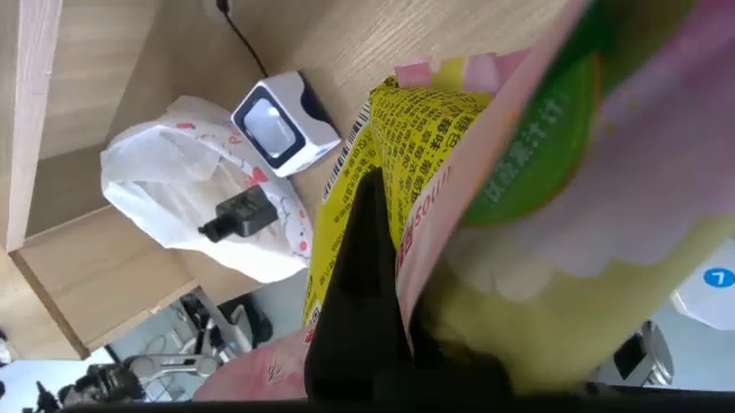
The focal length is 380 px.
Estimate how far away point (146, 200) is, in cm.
58.0
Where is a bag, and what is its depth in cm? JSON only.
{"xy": [182, 162], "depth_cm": 64.6}
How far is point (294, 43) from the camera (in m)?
0.477
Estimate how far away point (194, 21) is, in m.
0.557
